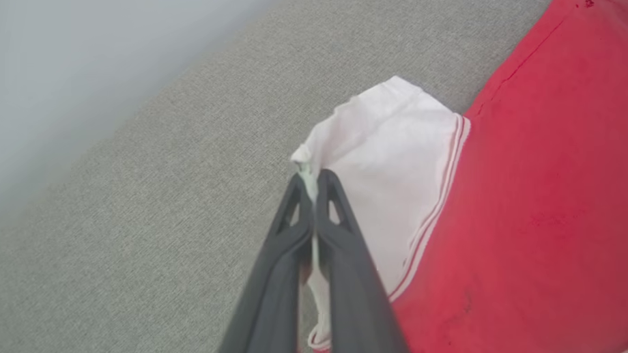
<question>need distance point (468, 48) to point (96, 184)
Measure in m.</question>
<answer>About 0.381 meters, straight-line.</answer>
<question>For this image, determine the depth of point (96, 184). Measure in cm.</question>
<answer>32.8 centimeters or so.</answer>
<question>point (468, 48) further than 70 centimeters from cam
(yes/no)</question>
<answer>no</answer>
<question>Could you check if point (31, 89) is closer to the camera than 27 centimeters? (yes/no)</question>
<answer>no</answer>
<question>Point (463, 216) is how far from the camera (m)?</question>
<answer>0.254 meters.</answer>
